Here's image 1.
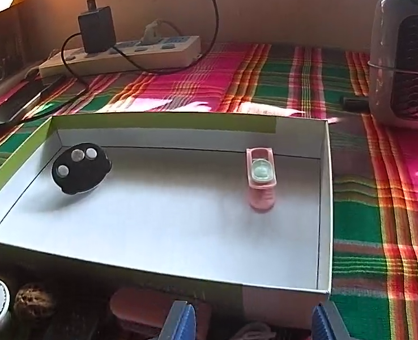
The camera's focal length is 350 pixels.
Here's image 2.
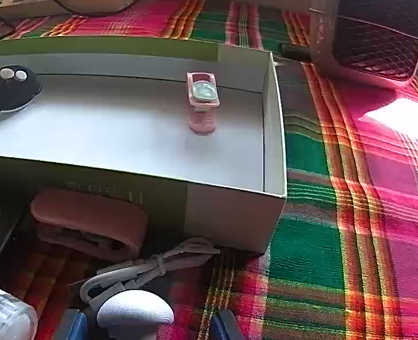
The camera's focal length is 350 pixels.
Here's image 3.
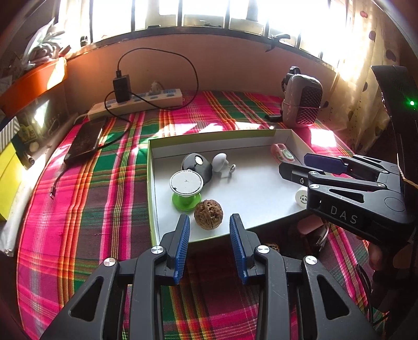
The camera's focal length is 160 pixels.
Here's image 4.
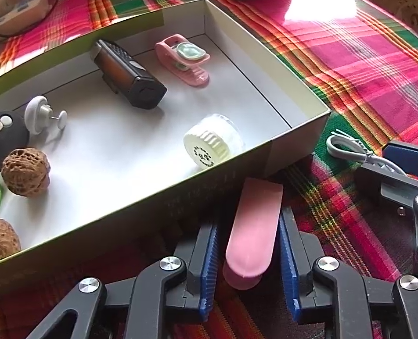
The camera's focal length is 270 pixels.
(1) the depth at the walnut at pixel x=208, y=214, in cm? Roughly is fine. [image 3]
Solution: 15 centimetres
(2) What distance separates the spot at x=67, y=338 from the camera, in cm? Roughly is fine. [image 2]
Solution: 9 centimetres
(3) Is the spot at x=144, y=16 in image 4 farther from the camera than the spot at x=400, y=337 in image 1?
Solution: yes
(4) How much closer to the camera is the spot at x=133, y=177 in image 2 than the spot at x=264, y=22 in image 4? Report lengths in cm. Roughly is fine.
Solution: 10 centimetres
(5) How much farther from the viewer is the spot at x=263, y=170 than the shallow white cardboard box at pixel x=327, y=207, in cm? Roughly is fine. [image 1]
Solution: 4 centimetres
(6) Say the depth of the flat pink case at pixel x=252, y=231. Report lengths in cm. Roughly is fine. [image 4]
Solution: 10 centimetres
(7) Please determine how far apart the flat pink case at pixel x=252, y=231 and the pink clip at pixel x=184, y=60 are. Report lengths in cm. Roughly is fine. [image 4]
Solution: 12 centimetres
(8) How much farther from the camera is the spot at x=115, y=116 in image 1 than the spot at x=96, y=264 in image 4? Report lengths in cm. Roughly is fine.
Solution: 16 centimetres
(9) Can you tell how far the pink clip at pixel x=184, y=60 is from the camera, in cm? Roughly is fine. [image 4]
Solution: 17 centimetres
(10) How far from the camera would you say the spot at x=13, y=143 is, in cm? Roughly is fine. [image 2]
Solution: 19 centimetres
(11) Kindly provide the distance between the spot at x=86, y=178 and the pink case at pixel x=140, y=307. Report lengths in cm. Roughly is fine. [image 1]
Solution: 13 centimetres
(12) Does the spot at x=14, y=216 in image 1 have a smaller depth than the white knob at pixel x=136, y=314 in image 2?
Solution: no
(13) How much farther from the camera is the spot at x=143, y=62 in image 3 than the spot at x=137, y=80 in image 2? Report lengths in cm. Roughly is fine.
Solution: 10 centimetres
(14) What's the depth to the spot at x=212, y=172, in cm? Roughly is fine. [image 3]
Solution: 21 centimetres
